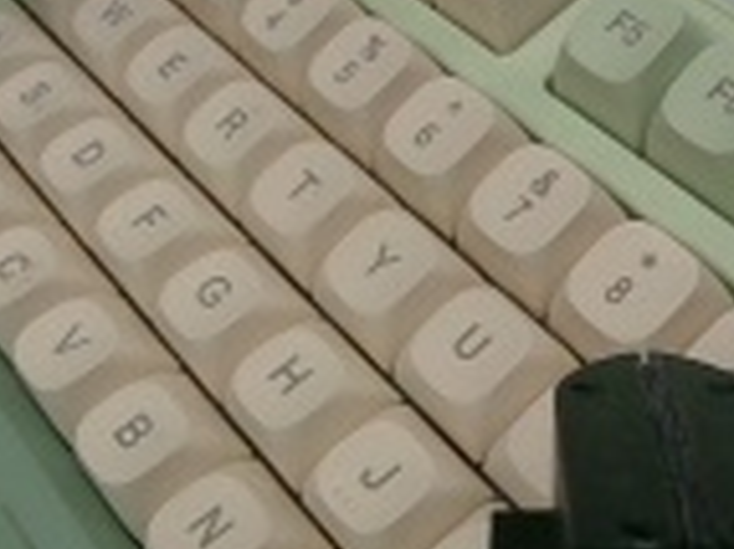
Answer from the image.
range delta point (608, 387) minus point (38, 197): -8.9 cm.
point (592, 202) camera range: 13.8 cm.
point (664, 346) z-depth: 12.6 cm.
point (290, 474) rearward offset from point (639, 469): 5.6 cm.
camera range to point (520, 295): 14.1 cm.
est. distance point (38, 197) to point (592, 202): 9.1 cm.
